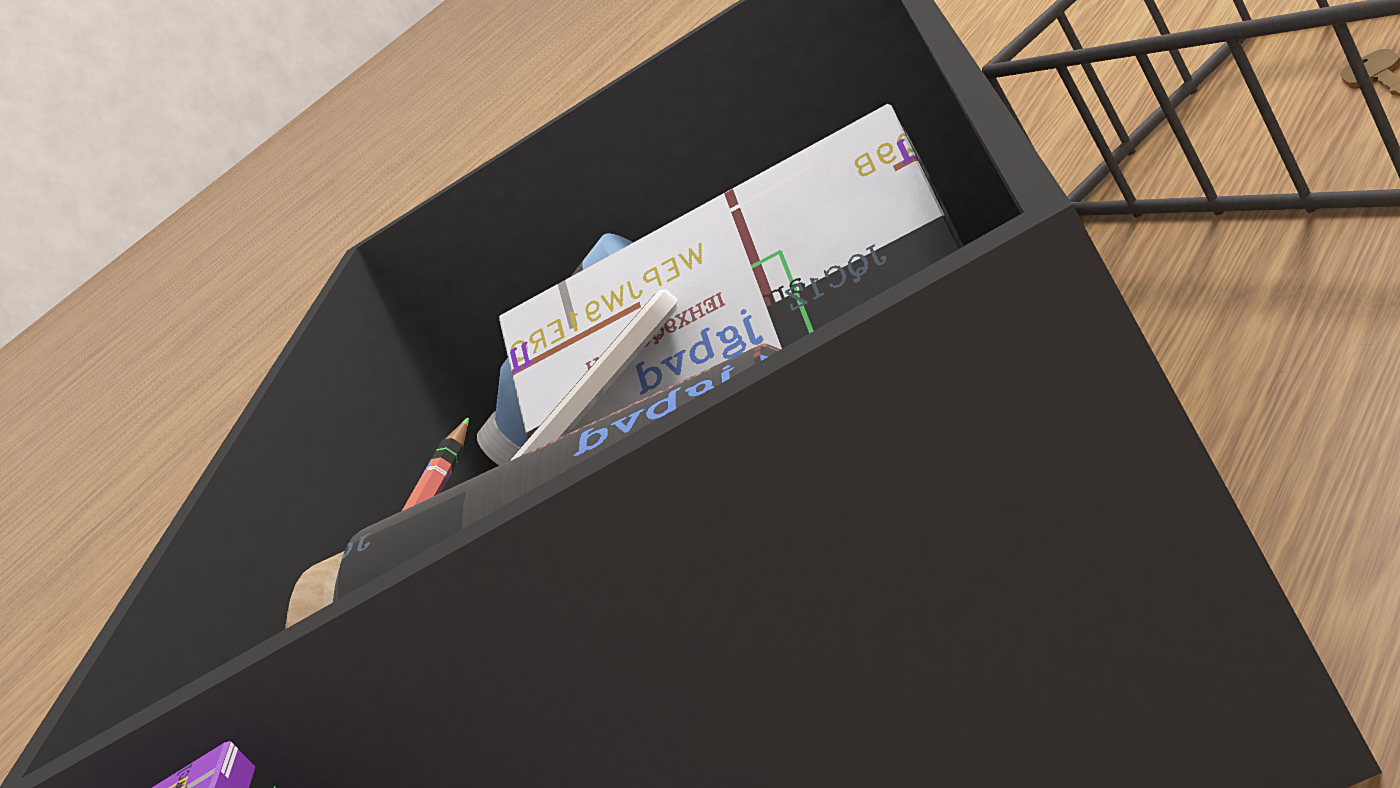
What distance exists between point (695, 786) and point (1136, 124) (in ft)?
1.650

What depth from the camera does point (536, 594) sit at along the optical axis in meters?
0.331

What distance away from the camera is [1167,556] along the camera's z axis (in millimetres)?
325

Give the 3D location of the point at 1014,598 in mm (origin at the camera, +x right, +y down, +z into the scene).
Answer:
(71, 46, 330)

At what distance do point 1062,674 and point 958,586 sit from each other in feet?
0.117

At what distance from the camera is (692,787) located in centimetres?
35.5

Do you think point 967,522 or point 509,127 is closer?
point 967,522

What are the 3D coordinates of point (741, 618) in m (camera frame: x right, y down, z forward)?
(0.010, 0.052, 0.333)

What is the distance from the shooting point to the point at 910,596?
1.083 feet

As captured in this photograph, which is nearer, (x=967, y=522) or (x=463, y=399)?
(x=967, y=522)

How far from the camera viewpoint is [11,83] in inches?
134.15

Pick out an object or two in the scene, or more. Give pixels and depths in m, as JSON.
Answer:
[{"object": "key", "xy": [1377, 70], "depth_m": 0.633}]

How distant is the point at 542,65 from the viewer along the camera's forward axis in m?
2.083

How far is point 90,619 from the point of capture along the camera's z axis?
1099 millimetres

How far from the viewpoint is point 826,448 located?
313 millimetres

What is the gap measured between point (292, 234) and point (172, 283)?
1.511 feet

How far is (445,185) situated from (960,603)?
148.7 cm
